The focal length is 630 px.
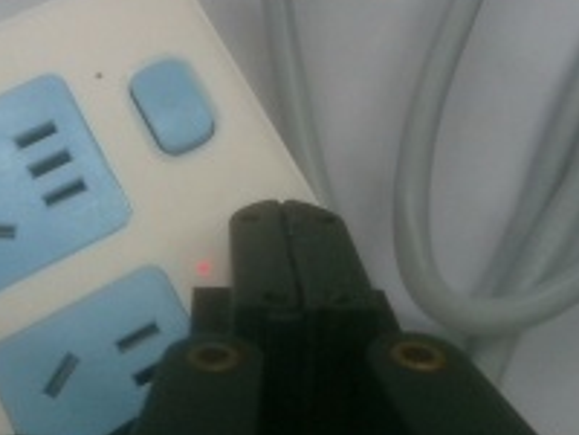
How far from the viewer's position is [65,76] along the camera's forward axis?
0.382 ft

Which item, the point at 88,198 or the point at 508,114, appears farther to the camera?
the point at 508,114

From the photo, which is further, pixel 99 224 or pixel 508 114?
pixel 508 114

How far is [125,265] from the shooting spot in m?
0.110

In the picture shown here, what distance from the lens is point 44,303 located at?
108 mm

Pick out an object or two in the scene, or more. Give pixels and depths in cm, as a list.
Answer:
- power strip (47, 242): 11.0 cm
- blue switch (172, 108): 11.5 cm
- small red light (206, 265): 11.1 cm

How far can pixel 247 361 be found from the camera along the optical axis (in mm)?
70

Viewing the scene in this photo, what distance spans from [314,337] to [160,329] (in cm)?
4.0

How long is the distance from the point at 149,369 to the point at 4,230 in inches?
1.44

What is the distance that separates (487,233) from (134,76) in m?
0.093

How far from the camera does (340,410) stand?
0.264 ft

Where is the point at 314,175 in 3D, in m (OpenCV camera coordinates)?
(0.005, -0.010, 0.146)

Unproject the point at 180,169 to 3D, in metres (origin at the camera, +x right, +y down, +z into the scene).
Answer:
(-0.020, -0.009, 0.114)

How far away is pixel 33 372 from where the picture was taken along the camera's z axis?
10.6 centimetres

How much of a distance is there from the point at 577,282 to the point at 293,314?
79 mm

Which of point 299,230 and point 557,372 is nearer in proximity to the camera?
point 299,230

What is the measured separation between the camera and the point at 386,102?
16.2cm

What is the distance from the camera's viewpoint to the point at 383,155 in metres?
0.159
